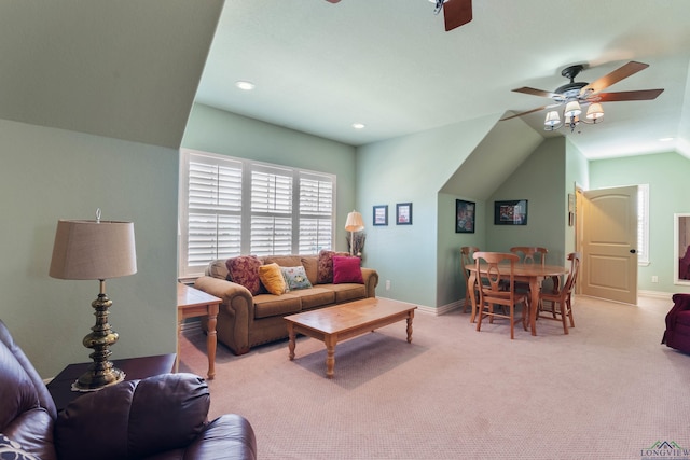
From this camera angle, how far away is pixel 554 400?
2223mm

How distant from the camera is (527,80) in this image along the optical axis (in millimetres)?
2969

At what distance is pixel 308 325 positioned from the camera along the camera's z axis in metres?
2.67

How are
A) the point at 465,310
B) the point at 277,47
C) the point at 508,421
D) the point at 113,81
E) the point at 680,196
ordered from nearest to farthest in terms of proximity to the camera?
the point at 113,81, the point at 508,421, the point at 277,47, the point at 465,310, the point at 680,196

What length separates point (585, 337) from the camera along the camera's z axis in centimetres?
356

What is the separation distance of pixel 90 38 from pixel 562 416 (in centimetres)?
337

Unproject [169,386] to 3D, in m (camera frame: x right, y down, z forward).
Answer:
(-0.68, 0.60, 1.20)

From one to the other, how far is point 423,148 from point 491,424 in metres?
3.64

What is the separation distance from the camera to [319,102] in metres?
3.58

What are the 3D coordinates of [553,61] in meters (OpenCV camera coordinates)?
(1.76, -1.42, 2.62)

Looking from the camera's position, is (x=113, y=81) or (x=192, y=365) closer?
(x=113, y=81)

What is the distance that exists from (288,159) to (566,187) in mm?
4334

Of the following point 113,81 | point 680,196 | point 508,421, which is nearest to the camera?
point 113,81

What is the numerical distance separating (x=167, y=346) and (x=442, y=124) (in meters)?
4.08

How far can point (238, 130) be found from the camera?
13.1ft

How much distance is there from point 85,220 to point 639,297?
806 cm

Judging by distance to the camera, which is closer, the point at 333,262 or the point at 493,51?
the point at 493,51

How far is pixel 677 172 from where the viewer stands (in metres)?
5.56

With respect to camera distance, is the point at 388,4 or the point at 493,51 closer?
the point at 388,4

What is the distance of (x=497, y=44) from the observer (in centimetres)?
239

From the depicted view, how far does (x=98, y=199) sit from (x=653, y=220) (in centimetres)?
823

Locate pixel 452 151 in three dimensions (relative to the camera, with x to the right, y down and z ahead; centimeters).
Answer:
(148, -109, 429)

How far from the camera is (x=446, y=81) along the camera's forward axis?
3.02 m
